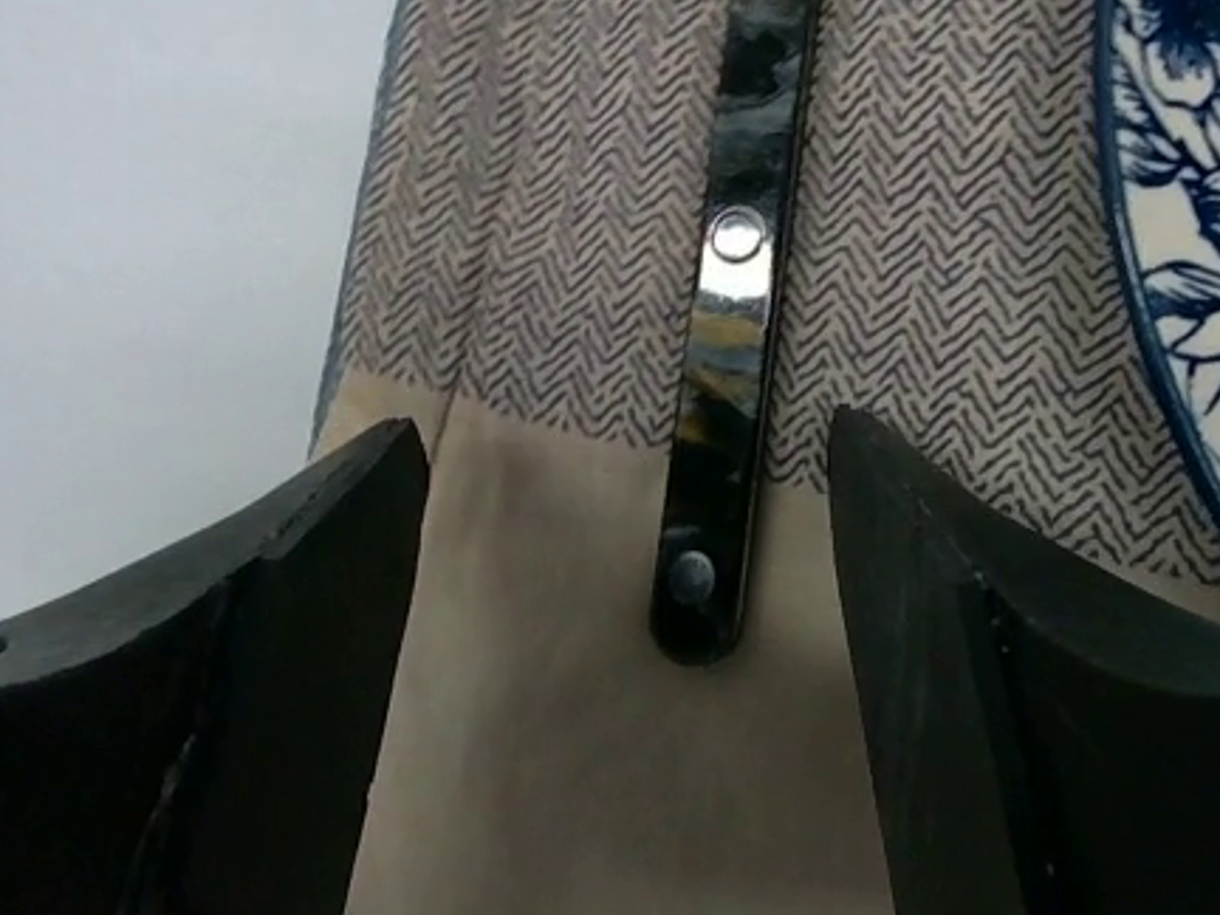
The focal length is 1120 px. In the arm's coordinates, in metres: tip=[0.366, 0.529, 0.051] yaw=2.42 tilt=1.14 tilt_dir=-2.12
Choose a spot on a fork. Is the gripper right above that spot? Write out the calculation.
Fork: at (732, 354)
Going straight down, the gripper lands at: (638, 447)
Error right in the picture ≈ 0.014 m
Error up in the picture ≈ 0.011 m
Picture right, in the arm's axes = (cos(yaw), sin(yaw)) = (cos(2.42), sin(2.42)) = (-0.751, 0.661)
Picture up, in the arm's axes = (-sin(yaw), cos(yaw)) = (-0.661, -0.751)
Move = error right · picture right + error up · picture up = 0.014 · (-0.751, 0.661) + 0.011 · (-0.661, -0.751) = (-0.018, 0.001) m
Target = tip + move = (0.366, 0.529) + (-0.018, 0.001) = (0.348, 0.530) m
Distance to move = √((-0.018)² + 0.001²) = 0.018 m
Lined up (within 0.02 m)? 0.018 < 0.02, so yes
